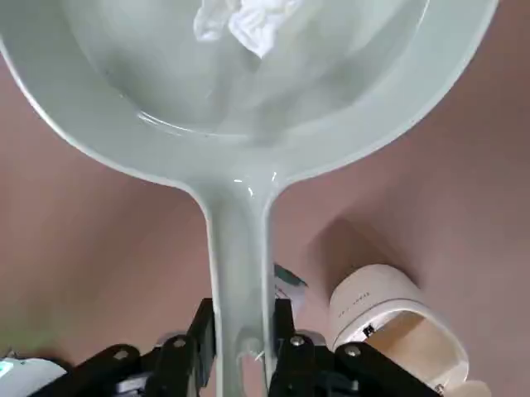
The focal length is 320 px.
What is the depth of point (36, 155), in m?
0.493
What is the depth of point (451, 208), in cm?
43.1
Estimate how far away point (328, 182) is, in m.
0.445
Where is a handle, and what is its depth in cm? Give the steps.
Pixel: (236, 208)
Opposite edges: (234, 179), (251, 353)
Size in the image = √((251 − 234)² + (353 − 179)²) = 175 px
Physical size ≈ 8.2 cm
Distance from the camera = focal length × physical size ÷ size in the image = 320 × 8.2 ÷ 175 = 15.0 cm
